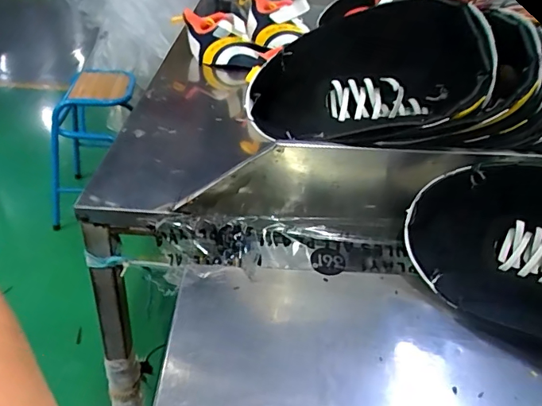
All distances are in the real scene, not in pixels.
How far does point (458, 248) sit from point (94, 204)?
369 mm

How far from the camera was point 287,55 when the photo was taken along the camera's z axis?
0.473 m

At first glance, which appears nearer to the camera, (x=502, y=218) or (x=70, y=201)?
(x=502, y=218)

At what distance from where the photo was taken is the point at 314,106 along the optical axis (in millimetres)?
494

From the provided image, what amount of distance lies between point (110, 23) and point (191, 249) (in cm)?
183.3

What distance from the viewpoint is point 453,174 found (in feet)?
1.407

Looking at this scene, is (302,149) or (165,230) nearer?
(302,149)

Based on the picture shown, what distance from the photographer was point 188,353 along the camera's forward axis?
1.181 feet

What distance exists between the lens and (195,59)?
0.957 meters

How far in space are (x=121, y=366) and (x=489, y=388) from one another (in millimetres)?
474

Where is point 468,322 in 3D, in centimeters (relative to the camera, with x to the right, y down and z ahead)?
(16.9, 10.2, 40.3)

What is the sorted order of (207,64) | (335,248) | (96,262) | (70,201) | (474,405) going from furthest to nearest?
(70,201), (207,64), (96,262), (335,248), (474,405)

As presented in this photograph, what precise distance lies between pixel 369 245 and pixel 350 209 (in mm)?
41

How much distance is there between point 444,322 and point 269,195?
0.646 feet

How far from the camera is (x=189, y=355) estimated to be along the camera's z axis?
358 mm

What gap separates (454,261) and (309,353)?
17.2 centimetres

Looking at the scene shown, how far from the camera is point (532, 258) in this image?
1.389 feet

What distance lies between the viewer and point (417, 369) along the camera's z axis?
36.1cm

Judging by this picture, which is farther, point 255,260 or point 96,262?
point 96,262

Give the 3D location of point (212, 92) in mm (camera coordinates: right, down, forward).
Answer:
(-126, -238, 1000)

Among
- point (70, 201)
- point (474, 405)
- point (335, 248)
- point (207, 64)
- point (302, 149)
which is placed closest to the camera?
point (474, 405)

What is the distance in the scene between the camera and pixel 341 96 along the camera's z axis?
47.9 centimetres

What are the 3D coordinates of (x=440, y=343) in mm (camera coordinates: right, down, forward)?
(139, 115, 386)
